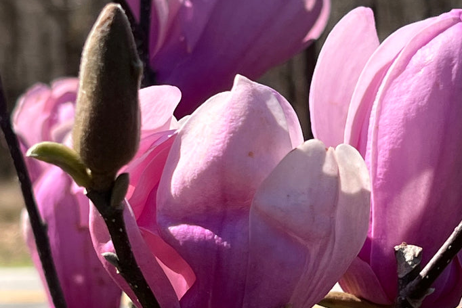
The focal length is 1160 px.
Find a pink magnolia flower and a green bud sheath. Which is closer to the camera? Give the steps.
Pink magnolia flower: at (240, 216), depth ~ 25.1 cm
Green bud sheath: at (108, 99), depth ~ 21.7 cm
Comparison: 21.7 < 25.1
Closer to the camera: green bud sheath
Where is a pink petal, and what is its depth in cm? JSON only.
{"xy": [441, 153], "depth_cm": 26.4}
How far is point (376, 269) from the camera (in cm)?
27.2
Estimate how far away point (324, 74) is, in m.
0.28
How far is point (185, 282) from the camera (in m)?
0.26
